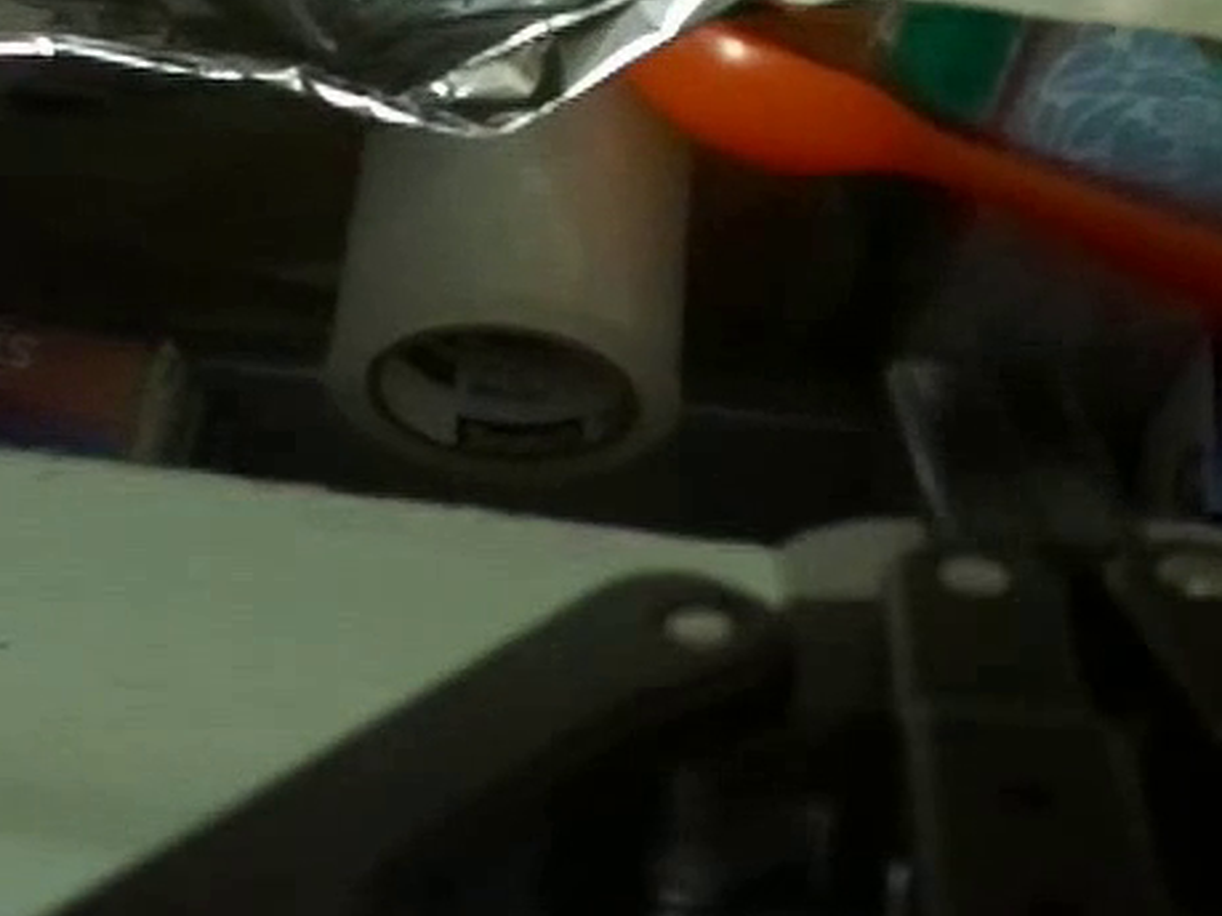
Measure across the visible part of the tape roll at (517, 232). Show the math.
Real span ≈ 5.2 cm
Edge pixels: (344, 273), (679, 290)
Span in pixels = √((679 - 344)² + (290 - 273)²) = 335 px
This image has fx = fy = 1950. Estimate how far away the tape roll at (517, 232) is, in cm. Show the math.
Distance from the camera = focal length × real span / span in pixels = 1950 × 5.2 / 335 = 30.3 cm
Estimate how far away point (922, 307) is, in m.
0.338
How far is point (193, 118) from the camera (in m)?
0.322
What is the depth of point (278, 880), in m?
0.097
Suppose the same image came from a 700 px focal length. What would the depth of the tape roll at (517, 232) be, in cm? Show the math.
Distance from the camera = focal length × real span / span in pixels = 700 × 5.2 / 335 = 10.9 cm
